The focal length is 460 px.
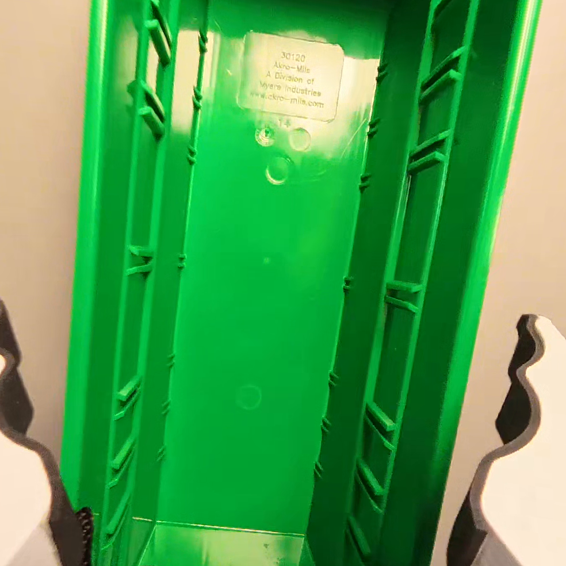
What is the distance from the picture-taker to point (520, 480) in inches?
2.89

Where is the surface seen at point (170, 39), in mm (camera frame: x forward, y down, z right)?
(156, -76, -36)

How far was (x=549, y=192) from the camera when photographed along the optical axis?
0.230 m

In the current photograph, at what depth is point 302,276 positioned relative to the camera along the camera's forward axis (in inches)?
8.07

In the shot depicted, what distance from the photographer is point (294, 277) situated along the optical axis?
0.205 m

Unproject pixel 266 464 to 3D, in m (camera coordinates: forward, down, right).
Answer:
(0.208, 0.086, -0.008)

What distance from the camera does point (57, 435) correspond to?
0.216m

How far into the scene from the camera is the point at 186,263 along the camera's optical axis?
0.653 feet

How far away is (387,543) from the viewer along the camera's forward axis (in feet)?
0.463

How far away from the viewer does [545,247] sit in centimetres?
23.1

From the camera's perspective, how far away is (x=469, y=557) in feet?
0.219
